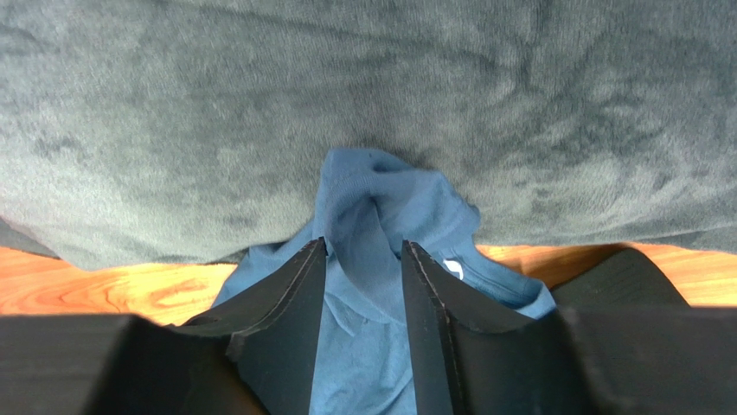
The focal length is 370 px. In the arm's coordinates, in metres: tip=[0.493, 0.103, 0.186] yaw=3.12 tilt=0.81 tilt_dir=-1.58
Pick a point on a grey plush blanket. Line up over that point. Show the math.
Grey plush blanket: pixel (182, 101)
Where the gripper would land: (363, 239)
Error right in the picture ~ -0.075 m
Error up in the picture ~ 0.060 m
Picture right, in the arm's axes = (cos(yaw), sin(yaw)) = (cos(3.12), sin(3.12)) = (-1.000, 0.022)
Picture up, in the arm's axes = (-sin(yaw), cos(yaw)) = (-0.022, -1.000)
Move = error right * picture right + error up * picture up = -0.075 * (-1.000, 0.022) + 0.060 * (-0.022, -1.000) = (0.074, -0.062) m
Target = tip + move = (0.493, 0.103) + (0.074, -0.062) = (0.567, 0.041) m
Distance to move = sqrt(0.074**2 + (-0.062)**2) = 0.097 m
Already lined up (within 0.02 m)? 0.097 >= 0.02, so no
